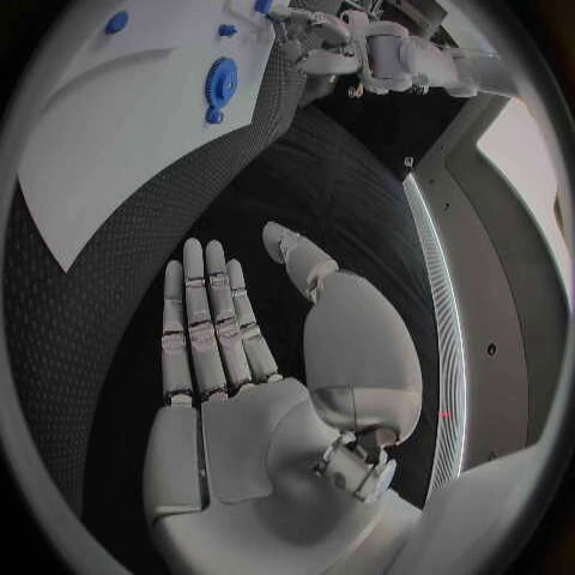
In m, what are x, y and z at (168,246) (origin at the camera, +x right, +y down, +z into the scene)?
(-0.195, -0.054, 0.229)

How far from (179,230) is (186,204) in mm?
40

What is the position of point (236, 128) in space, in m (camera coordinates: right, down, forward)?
(-0.094, -0.252, 0.258)

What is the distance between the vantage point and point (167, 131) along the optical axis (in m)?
0.12

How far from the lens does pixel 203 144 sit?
0.638 ft

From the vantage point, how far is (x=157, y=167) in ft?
0.44

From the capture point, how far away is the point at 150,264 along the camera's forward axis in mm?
198

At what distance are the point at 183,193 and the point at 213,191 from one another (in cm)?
10.2

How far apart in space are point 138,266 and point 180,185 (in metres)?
0.11

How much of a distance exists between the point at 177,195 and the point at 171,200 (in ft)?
0.04

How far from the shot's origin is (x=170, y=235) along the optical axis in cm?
22.5

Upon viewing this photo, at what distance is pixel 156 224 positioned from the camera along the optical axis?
0.593 ft

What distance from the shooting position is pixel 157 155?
125 millimetres

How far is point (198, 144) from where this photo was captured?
0.18 metres

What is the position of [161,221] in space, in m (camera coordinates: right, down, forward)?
(-0.178, -0.076, 0.188)

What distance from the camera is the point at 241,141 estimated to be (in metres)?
0.31
